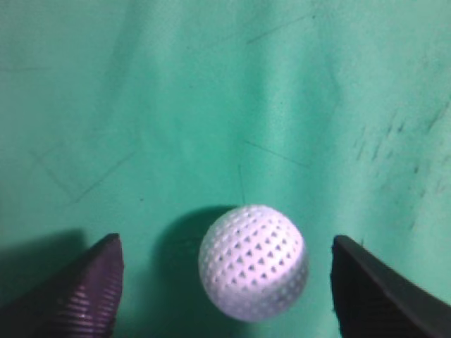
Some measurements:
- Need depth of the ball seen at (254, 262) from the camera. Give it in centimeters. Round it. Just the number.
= 11
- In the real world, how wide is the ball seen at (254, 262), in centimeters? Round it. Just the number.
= 4
